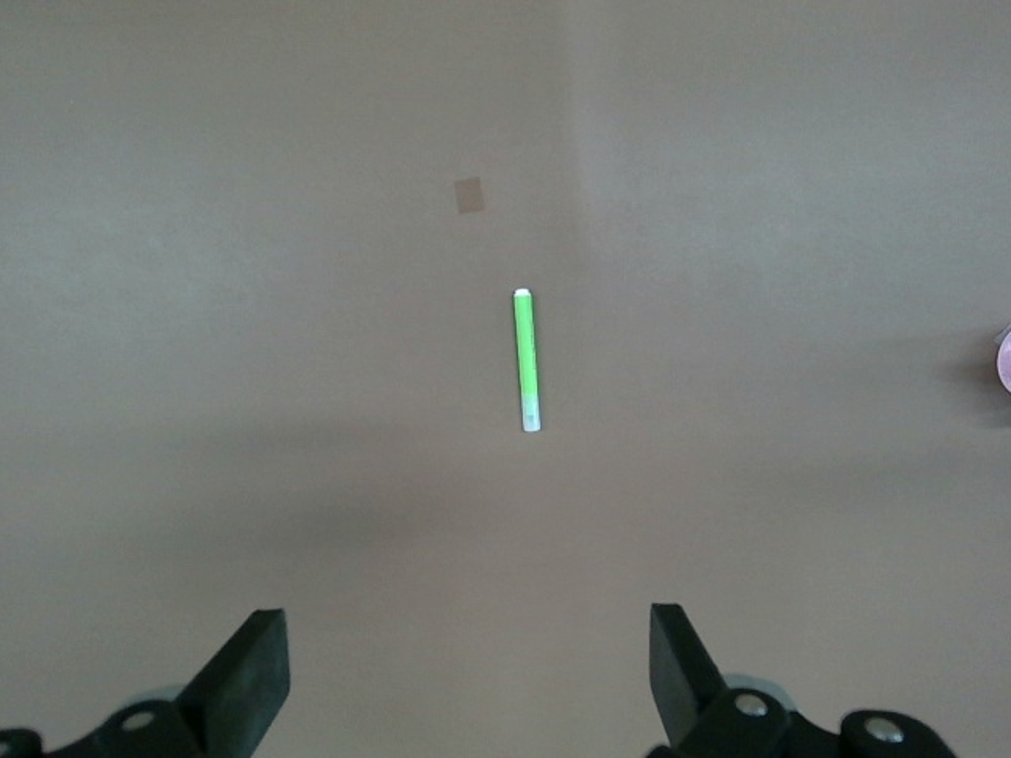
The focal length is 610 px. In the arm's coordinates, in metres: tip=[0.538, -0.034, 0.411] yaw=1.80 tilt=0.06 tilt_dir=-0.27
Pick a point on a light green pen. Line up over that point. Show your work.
Light green pen: at (522, 299)
Where the gripper would land: (513, 388)
Error right in the image ~ 0.010 m
Error up in the image ~ 0.083 m
Image right, in the arm's axes = (cos(yaw), sin(yaw)) = (cos(1.80), sin(1.80)) = (-0.227, 0.974)
Image up, in the arm's axes = (-sin(yaw), cos(yaw)) = (-0.974, -0.227)
Move = error right * image right + error up * image up = 0.010 * (-0.227, 0.974) + 0.083 * (-0.974, -0.227) = (-0.083, -0.009) m
New position = tip + move = (0.538, -0.034) + (-0.083, -0.009) = (0.455, -0.043) m
Distance to move = sqrt((-0.083)**2 + (-0.009)**2) = 0.083 m
Lined up before the move (within 0.02 m)? 0.083 >= 0.02, so no
